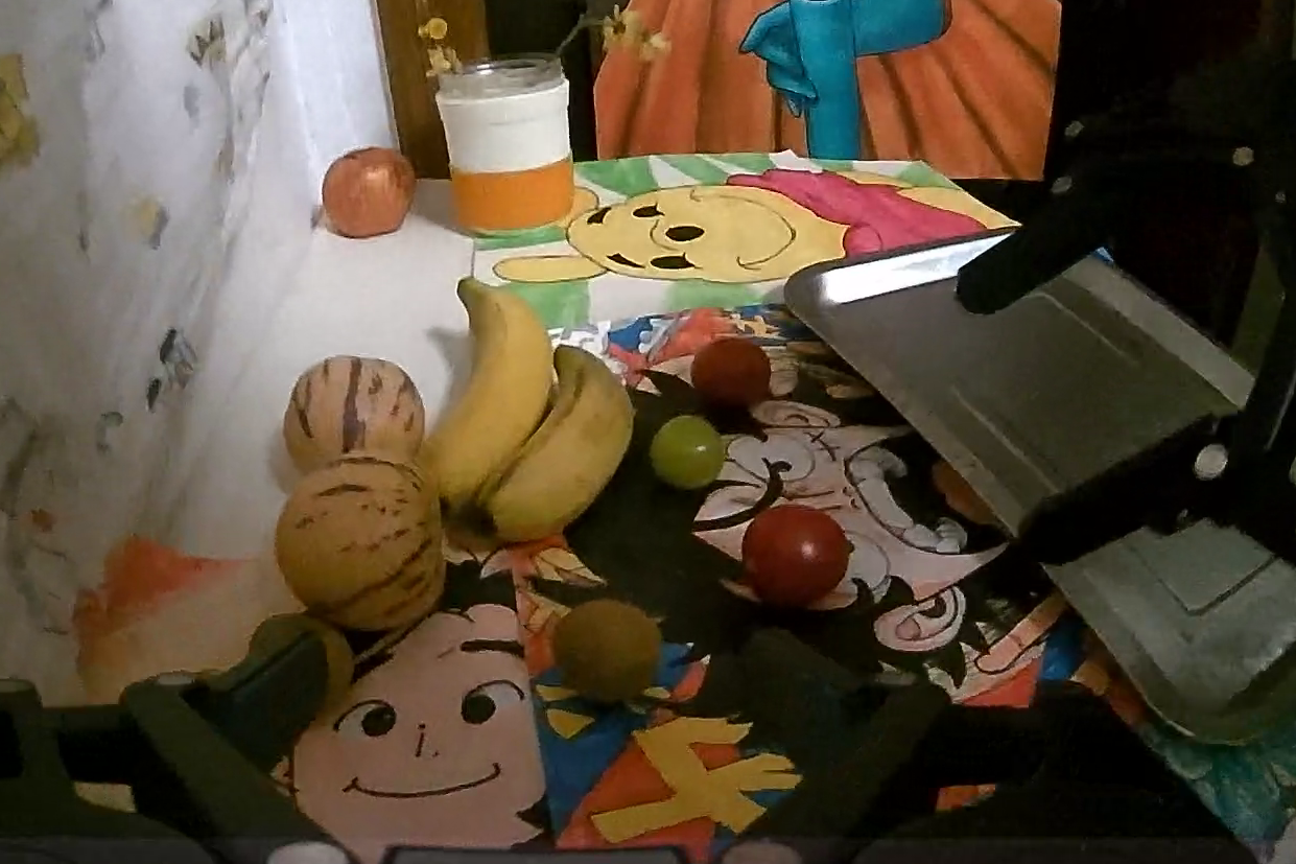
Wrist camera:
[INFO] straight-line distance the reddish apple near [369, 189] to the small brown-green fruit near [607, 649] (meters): 0.39
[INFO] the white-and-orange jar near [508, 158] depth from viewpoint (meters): 0.45
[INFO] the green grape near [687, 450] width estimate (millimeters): 26
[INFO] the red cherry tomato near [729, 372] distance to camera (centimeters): 30
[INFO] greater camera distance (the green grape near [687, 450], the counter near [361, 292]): counter
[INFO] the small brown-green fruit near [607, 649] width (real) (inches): 1
